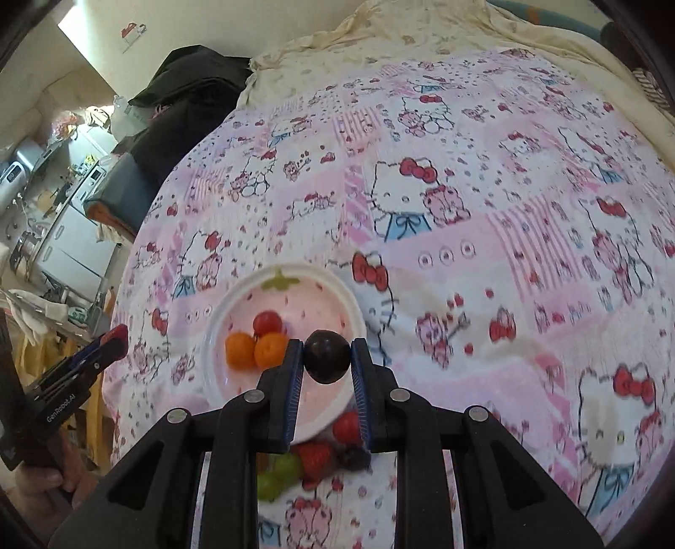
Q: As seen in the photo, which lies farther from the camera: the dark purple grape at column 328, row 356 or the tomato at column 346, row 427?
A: tomato
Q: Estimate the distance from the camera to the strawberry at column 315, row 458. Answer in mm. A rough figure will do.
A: 181
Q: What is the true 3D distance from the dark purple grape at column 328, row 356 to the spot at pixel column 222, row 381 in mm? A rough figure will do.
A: 213
